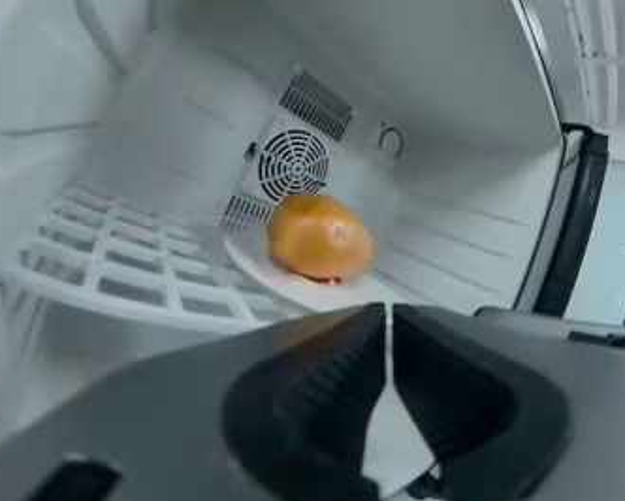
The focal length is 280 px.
I'd like the distance from the camera to the food at <319, 240>.
Options: 315 mm | 200 mm | 496 mm | 782 mm
Answer: 200 mm
Straight-line distance, the food at <319, 240> to pixel <334, 277>?
Options: 97 mm | 61 mm | 156 mm | 38 mm
Answer: 38 mm
Along the optical axis, what's the offset from pixel <334, 277> to pixel <462, 213>?
Options: 126 mm | 64 mm | 90 mm
Answer: 90 mm
Which one's nearer, pixel <264, 0> or pixel <507, 8>?
Options: pixel <507, 8> | pixel <264, 0>
Answer: pixel <507, 8>
Estimate how far pixel <511, 356> lies from pixel <264, 0> in the physical scene.
Options: 584 mm | 320 mm | 1066 mm
Answer: 320 mm
I'm trying to figure out how much farther back pixel <185, 51> is than pixel <511, 356>. Any idea?
Options: 79 mm | 146 mm | 269 mm | 498 mm
Answer: 146 mm
Say how far pixel <187, 274> is from pixel <507, 8>.
Options: 136 mm | 254 mm
Answer: 254 mm
What's the distance to pixel <187, 274> from the camera position?
Options: 162 mm | 78 mm | 37 mm
Answer: 162 mm
